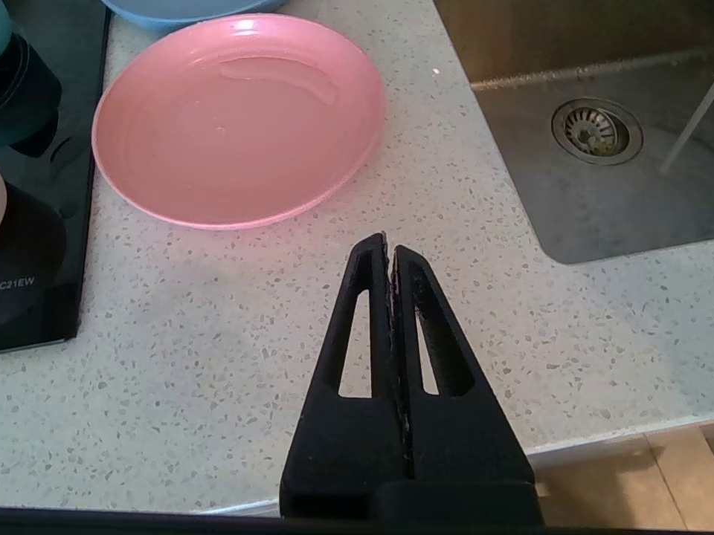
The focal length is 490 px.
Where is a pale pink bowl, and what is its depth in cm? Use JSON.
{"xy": [242, 110], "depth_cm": 36.5}
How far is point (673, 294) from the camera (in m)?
0.275
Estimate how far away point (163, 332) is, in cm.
27.6
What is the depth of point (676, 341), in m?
0.262
